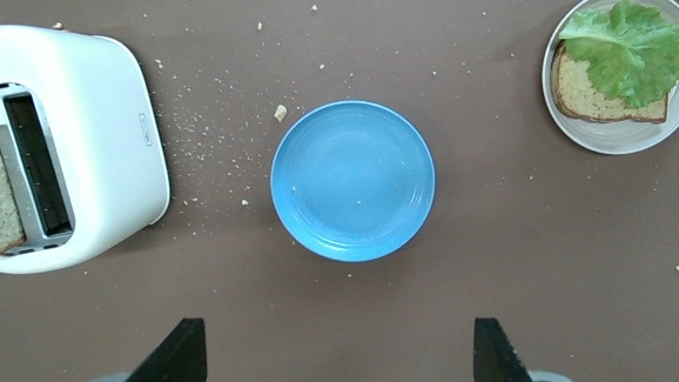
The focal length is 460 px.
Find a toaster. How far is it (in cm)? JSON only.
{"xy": [73, 118], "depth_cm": 39.7}
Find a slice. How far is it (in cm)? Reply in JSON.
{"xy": [579, 100], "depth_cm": 54.5}
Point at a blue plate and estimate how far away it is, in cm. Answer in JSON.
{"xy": [351, 179], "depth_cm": 56.7}
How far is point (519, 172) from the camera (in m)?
0.58
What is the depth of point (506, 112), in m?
0.57
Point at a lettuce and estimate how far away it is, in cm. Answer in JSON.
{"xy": [637, 51], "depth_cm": 52.2}
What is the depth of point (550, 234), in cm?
59.0
